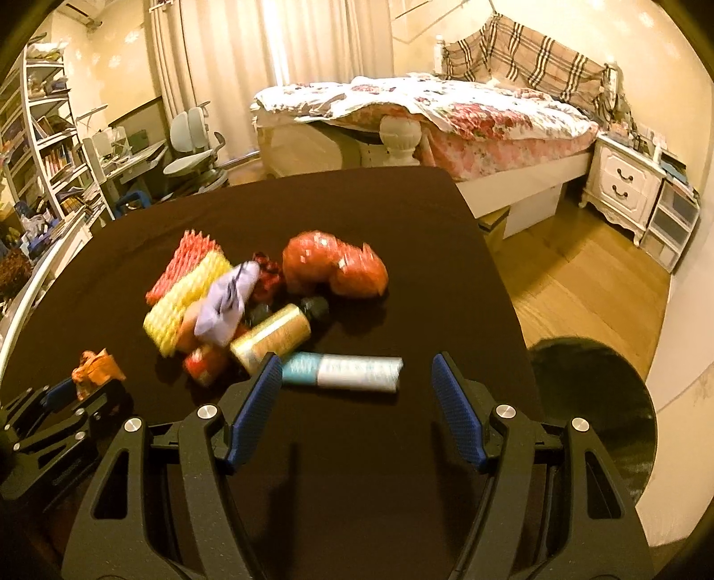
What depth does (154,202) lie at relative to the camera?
1.972 metres

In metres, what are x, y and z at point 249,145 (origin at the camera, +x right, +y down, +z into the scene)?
(-1.090, -1.437, 2.343)

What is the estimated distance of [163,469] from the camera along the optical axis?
0.052 metres

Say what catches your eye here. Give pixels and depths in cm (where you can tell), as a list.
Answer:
- teal-and-white tube [343,371]: 14.4 cm
- wooden floor [580,276]: 93.9 cm
- gold cylindrical bottle [271,337]: 15.1 cm
- black round bin [593,401]

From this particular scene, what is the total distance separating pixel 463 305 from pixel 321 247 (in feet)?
0.342

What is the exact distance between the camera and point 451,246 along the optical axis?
0.227 m

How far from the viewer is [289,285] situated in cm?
19.8

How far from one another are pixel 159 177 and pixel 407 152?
2574mm

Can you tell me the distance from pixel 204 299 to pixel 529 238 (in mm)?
1381

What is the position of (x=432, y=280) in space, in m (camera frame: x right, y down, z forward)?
(0.055, -0.006, 0.201)

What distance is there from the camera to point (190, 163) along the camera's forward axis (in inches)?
65.83

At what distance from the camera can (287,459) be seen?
121mm

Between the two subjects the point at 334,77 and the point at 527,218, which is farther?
the point at 334,77

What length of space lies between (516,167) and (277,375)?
3.439ft

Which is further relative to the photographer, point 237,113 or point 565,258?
point 237,113

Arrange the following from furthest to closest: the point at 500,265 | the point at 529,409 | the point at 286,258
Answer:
1. the point at 500,265
2. the point at 286,258
3. the point at 529,409

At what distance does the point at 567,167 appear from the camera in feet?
3.356

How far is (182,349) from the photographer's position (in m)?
0.154
